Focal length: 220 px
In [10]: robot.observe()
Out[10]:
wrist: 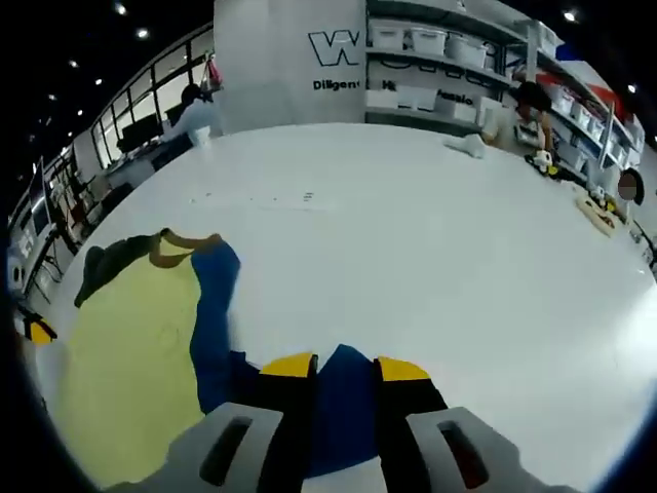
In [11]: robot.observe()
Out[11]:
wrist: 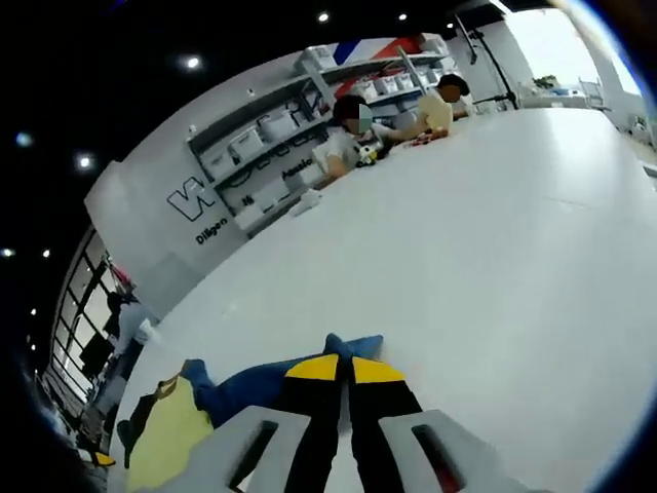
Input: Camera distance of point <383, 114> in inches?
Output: 105.8
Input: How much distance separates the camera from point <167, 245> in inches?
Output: 77.0
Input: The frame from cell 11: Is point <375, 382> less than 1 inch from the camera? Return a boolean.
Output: false
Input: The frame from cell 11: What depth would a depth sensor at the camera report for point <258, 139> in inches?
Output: 66.0
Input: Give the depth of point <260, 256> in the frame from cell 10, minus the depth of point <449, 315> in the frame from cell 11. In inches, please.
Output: 2.3
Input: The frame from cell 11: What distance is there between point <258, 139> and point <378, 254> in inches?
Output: 76.4
